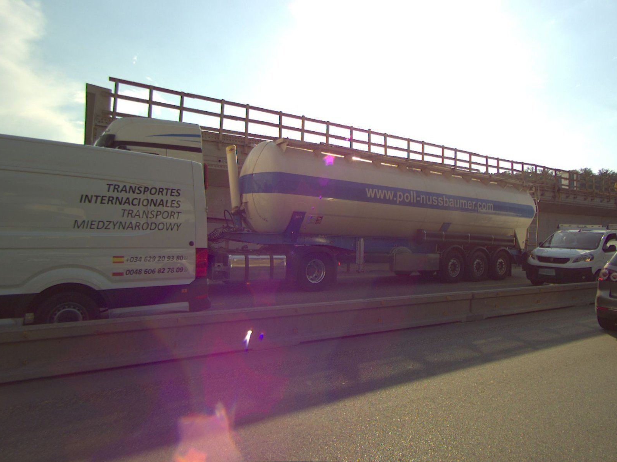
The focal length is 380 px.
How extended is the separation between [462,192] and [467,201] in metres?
0.35

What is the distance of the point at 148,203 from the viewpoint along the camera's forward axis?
5132 mm

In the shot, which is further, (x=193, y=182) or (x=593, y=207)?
(x=593, y=207)

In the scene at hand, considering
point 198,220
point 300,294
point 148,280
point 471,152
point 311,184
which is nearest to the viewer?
point 148,280

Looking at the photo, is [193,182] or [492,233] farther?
[492,233]

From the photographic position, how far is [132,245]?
4.97 m

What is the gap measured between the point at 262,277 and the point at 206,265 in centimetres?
375

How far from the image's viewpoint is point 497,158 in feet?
82.4

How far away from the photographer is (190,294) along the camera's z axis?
5462 millimetres

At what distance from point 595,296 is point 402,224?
6.25 meters

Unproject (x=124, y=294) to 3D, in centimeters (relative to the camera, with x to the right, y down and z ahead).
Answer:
(-242, 81, 495)

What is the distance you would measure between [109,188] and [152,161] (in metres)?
0.66

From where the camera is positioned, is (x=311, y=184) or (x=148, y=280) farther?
(x=311, y=184)

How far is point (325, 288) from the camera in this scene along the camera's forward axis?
995 centimetres

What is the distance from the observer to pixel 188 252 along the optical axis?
5.36 m

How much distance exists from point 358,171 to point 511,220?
754 cm

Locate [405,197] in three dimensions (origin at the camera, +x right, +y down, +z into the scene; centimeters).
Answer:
(288, -96, 1132)

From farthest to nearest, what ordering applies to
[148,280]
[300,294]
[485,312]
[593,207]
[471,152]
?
[593,207] > [471,152] > [300,294] > [485,312] > [148,280]

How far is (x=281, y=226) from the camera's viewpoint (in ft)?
32.4

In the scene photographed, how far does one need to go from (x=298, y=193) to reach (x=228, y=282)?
4.19 meters

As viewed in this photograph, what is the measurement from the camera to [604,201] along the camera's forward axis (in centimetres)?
3309

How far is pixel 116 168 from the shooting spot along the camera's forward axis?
4.95m

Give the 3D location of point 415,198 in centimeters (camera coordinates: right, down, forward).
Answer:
(326, -94, 1164)
